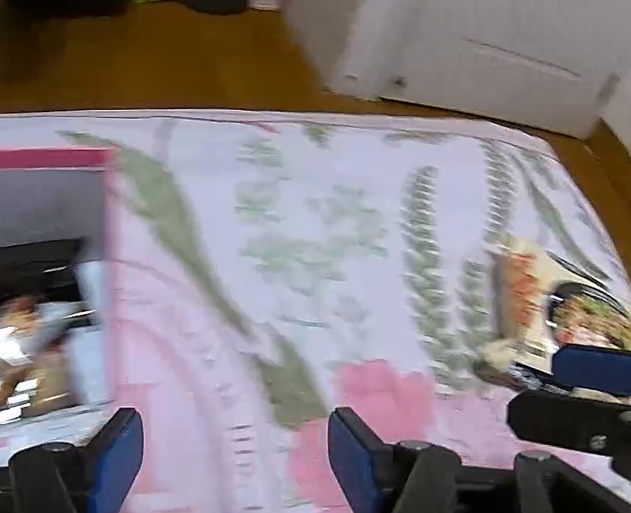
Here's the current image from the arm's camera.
### Find the noodle packet and give the pixel.
<567, 315>

